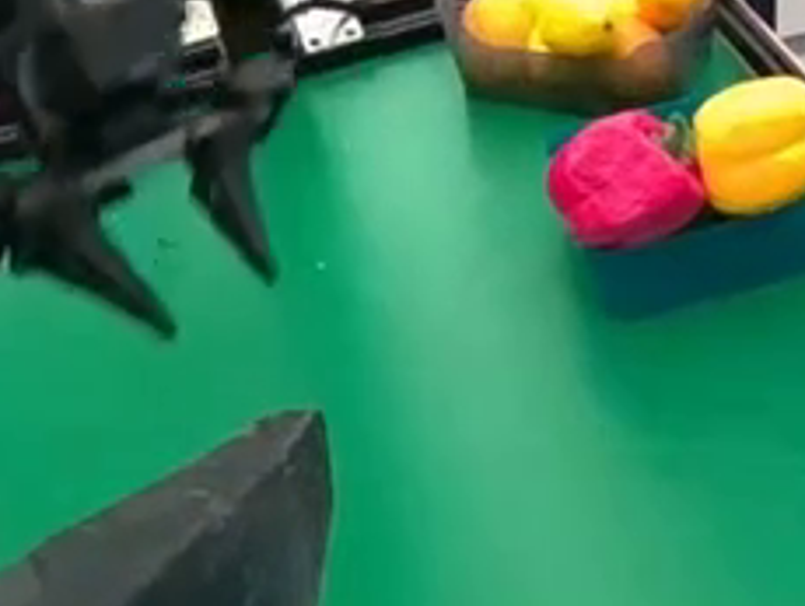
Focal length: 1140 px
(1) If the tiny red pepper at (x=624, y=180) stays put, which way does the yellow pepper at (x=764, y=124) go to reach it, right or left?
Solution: left
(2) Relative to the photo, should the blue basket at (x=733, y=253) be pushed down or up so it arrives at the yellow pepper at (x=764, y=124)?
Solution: up
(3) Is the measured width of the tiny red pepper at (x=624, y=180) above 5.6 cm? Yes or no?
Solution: Yes.
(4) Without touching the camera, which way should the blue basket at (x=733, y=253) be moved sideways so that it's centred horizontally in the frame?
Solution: left
